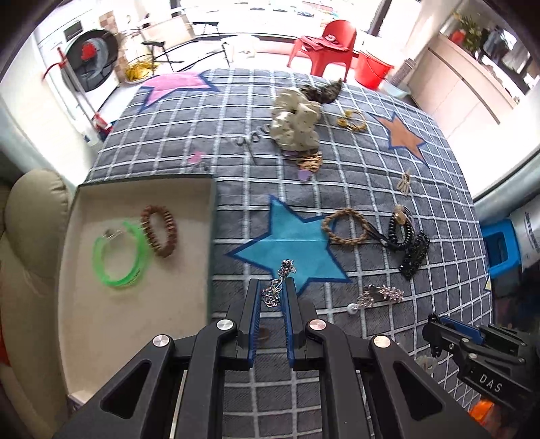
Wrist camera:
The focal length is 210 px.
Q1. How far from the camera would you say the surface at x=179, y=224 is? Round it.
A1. That's 9 inches.

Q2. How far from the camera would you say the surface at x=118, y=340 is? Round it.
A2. That's 7 inches.

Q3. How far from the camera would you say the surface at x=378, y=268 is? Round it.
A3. That's 9 inches.

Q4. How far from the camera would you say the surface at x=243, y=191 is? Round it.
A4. That's 10 inches.

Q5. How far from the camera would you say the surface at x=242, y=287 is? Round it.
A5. That's 8 inches.

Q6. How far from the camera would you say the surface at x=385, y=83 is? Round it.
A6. That's 53 inches.

